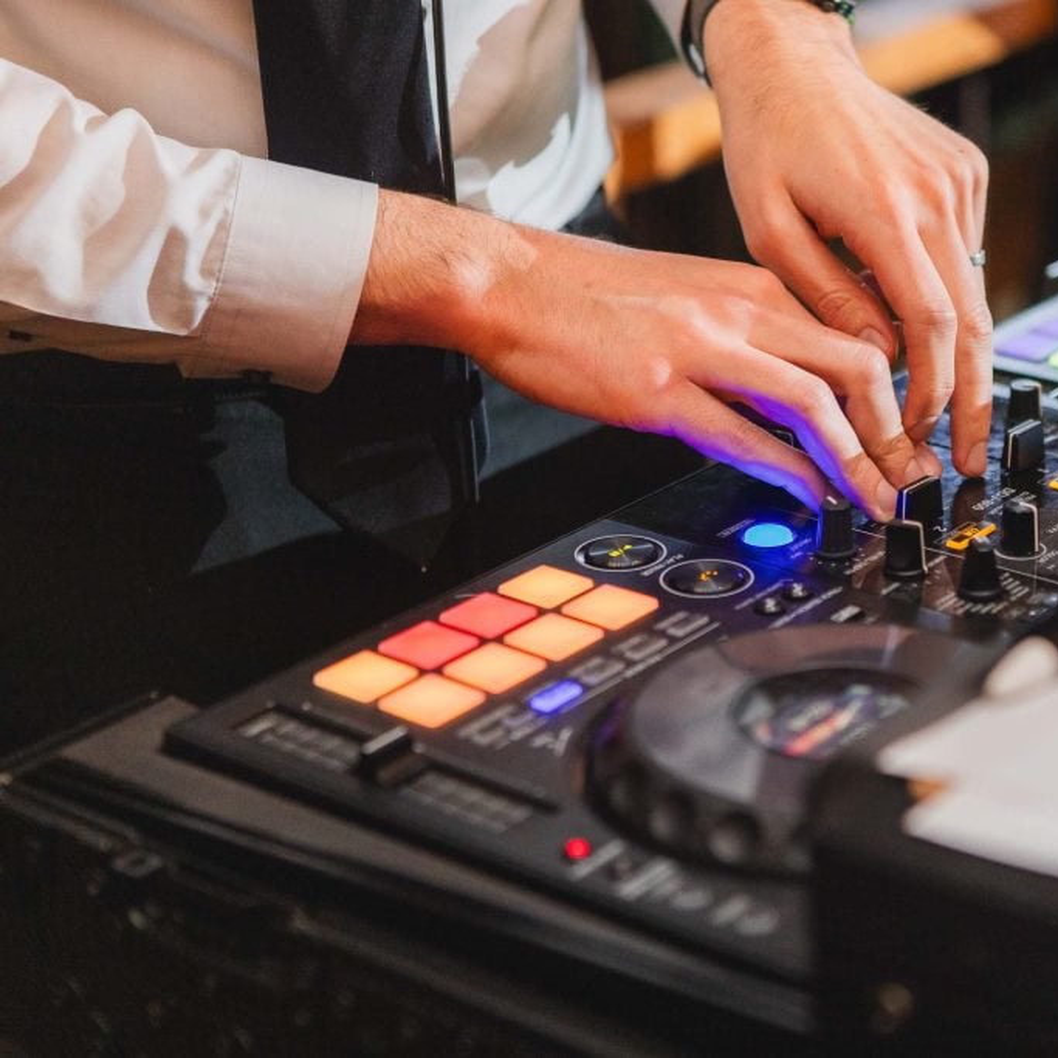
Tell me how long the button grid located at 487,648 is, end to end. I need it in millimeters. 118 millimetres
